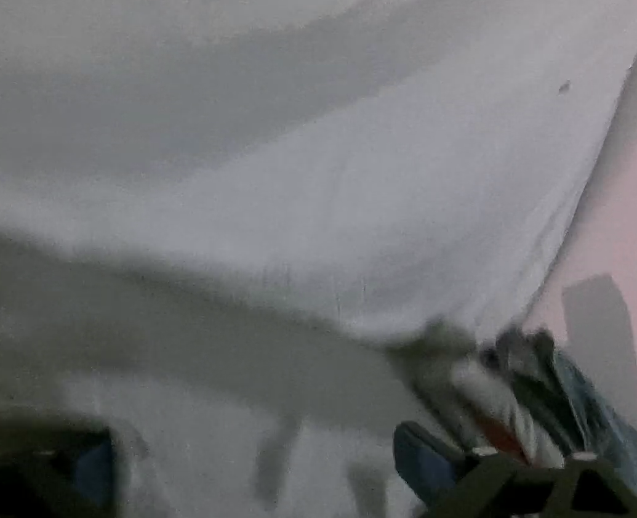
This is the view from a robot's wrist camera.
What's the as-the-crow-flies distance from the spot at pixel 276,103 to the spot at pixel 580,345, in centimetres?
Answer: Approximately 60.1 centimetres
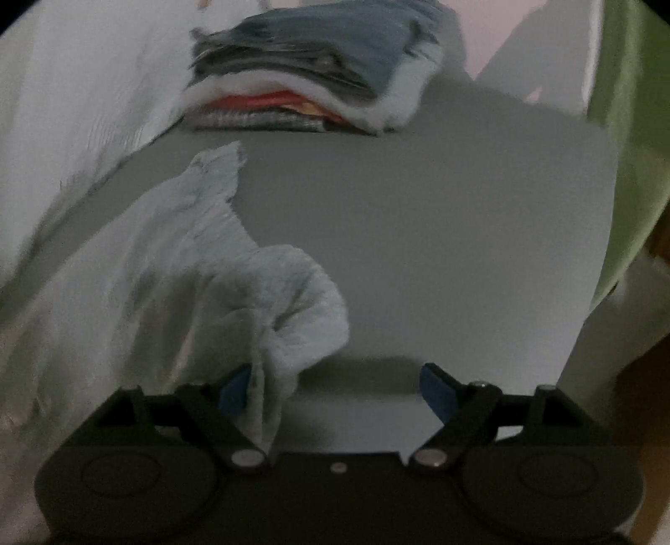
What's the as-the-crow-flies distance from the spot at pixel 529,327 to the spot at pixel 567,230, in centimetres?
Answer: Approximately 12.0 centimetres
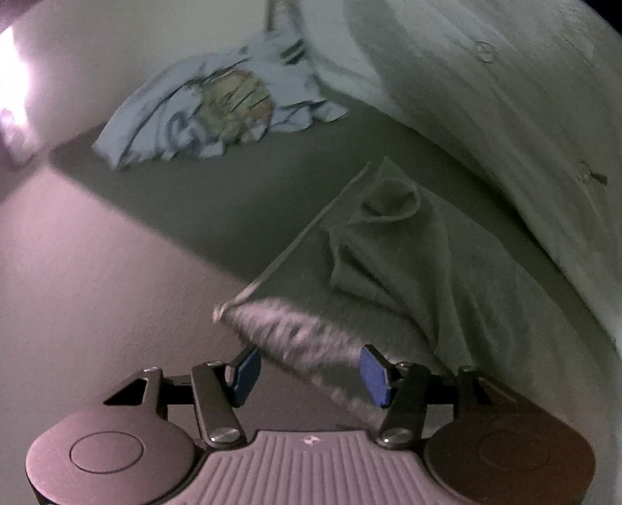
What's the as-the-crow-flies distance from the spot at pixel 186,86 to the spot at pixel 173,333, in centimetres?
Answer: Approximately 25.3 centimetres
